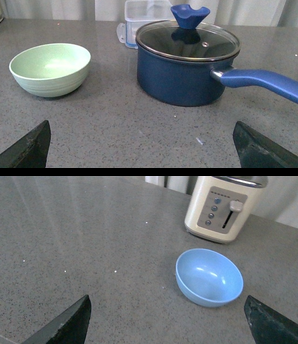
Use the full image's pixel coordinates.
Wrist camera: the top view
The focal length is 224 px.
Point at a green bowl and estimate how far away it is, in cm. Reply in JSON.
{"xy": [50, 70], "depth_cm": 43.5}
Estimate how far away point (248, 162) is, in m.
0.089
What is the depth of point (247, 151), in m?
0.090
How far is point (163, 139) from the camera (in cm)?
30.0
